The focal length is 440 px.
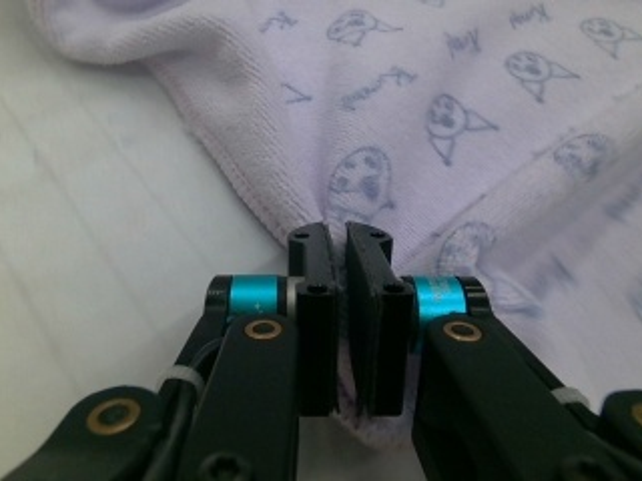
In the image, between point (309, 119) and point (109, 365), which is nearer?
point (109, 365)

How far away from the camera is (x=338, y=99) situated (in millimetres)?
146

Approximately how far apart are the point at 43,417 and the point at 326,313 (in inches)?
2.58

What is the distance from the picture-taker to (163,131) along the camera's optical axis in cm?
13.4

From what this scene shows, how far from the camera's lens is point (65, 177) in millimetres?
119

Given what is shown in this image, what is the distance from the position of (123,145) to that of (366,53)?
9.5cm

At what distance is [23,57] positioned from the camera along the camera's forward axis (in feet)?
0.46

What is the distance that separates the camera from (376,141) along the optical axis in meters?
0.14

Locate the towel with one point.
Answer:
(470, 111)

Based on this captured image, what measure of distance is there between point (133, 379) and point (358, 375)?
0.167 ft

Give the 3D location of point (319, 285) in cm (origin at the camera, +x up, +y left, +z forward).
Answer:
(-0.8, 0.0, 7.8)

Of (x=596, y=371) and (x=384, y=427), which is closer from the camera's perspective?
(x=384, y=427)

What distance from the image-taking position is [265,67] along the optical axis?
0.13m

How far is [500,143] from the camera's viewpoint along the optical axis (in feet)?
0.49

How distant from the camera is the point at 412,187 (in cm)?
12.7

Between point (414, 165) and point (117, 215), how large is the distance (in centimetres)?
8.7

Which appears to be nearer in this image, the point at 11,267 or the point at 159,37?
the point at 11,267

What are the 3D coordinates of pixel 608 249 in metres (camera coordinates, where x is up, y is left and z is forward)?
(-0.003, -0.084, 0.132)
